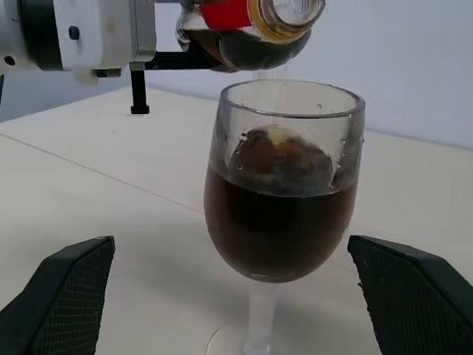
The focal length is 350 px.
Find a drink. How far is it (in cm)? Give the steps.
Pixel: (274, 238)
Endpoints: (206, 220), (340, 237)
Span in pixels = sqrt((340 - 206)^2 + (237 - 220)^2) = 135 px
Real span ≈ 6.7 cm
Depth = focal length * real span / span in pixels = 350 * 6.7 / 135 = 17.4 cm
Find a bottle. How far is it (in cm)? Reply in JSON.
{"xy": [250, 35], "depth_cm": 16.3}
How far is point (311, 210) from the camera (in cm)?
15.3
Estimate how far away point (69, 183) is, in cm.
45.2
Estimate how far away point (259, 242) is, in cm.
16.1
